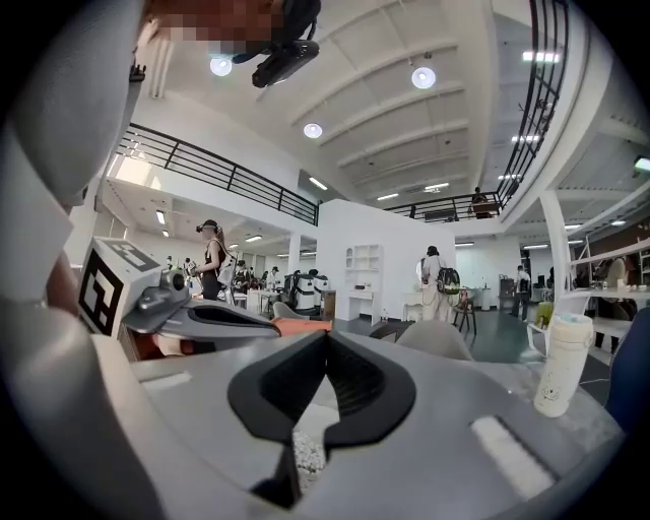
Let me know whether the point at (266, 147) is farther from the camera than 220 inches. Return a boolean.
false
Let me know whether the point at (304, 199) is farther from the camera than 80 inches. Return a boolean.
true
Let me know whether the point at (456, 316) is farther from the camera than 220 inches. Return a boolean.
false
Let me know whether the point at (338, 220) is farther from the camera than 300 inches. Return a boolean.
false
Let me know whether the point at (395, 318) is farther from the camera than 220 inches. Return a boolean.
false
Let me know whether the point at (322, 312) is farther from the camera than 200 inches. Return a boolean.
false
